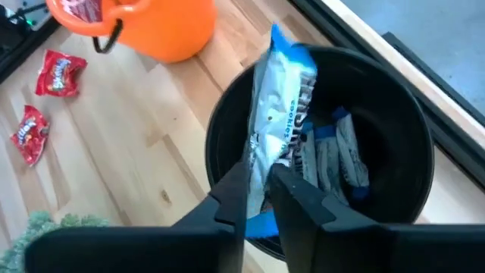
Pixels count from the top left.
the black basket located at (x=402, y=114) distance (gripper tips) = 5 inches.
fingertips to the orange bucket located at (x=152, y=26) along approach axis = 6 inches.
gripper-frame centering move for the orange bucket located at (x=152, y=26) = Left by 4 inches; up by 3 inches.
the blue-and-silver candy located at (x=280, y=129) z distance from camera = 4 inches.
